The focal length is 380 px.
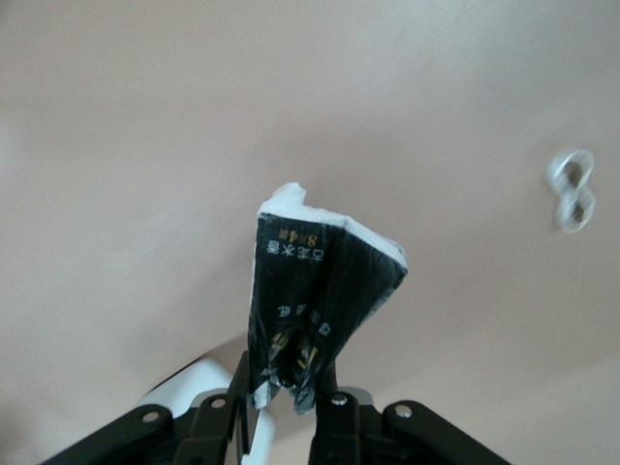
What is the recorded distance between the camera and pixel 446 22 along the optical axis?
31.4 centimetres

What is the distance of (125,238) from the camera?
16.90 inches

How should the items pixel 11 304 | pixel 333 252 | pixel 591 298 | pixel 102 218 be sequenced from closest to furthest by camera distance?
pixel 333 252
pixel 591 298
pixel 102 218
pixel 11 304

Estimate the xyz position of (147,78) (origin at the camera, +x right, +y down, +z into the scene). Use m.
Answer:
(-0.160, -0.151, 0.361)

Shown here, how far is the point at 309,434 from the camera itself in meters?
0.503

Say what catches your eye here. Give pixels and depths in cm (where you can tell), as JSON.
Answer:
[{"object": "pale rubber band", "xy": [571, 189]}, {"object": "crumpled black wrapper", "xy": [315, 291], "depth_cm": 11.9}]

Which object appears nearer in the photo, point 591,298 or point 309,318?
point 309,318

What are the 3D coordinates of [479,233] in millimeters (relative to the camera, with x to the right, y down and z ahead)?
(167, 0, 375)

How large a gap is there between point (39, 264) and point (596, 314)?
0.641 m

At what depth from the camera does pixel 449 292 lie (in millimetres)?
402

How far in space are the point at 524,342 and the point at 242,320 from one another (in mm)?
321

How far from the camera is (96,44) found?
35.6 centimetres

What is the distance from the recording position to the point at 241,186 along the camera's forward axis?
0.389 metres

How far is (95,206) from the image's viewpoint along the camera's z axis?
0.419 m

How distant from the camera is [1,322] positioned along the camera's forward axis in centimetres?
50.2

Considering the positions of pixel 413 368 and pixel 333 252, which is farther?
pixel 413 368

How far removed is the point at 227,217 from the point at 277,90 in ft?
0.463

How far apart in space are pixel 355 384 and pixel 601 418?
0.941 feet
